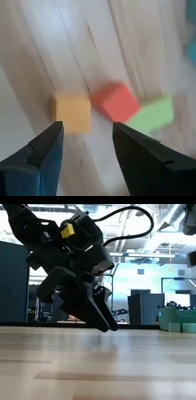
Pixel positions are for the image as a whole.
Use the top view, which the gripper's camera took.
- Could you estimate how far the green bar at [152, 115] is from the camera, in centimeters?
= 19.2
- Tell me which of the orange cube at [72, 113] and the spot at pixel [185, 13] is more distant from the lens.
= spot at pixel [185, 13]
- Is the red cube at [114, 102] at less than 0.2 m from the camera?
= yes
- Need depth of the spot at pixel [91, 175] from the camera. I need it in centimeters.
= 19.8
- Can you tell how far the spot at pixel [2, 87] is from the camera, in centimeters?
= 14.8
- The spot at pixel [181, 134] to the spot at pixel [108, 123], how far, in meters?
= 0.101
